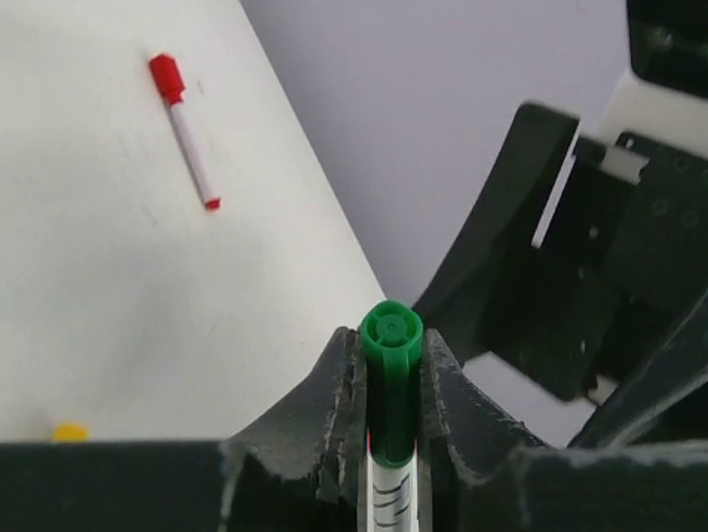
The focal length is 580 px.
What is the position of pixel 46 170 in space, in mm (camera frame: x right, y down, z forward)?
(-136, -43, 268)

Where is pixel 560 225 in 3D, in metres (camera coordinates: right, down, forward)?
(0.077, -0.015, 0.212)

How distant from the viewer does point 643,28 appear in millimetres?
177

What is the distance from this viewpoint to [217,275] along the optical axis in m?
0.352

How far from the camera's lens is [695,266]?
6.87 inches

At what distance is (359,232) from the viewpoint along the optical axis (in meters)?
0.629

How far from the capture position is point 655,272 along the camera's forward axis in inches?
7.21

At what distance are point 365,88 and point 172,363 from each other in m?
0.399

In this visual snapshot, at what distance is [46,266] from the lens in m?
0.247

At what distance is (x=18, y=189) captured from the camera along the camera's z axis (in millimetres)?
251

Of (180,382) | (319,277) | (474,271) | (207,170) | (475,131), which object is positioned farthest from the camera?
(475,131)

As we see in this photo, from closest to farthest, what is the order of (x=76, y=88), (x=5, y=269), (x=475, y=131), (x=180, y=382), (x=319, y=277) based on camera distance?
(x=5, y=269)
(x=180, y=382)
(x=76, y=88)
(x=319, y=277)
(x=475, y=131)

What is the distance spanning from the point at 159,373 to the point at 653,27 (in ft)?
0.800

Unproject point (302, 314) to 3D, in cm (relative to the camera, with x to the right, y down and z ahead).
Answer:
(-3.7, 3.5, 42.4)

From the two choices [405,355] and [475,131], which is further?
[475,131]

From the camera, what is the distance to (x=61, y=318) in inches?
9.52

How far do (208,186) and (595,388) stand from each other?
0.259 m

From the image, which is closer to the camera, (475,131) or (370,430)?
(370,430)

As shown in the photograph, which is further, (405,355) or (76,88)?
(76,88)

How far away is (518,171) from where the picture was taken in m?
0.198

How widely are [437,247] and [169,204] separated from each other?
0.332 m

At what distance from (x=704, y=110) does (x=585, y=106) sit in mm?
390

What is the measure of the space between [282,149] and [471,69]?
0.205 metres
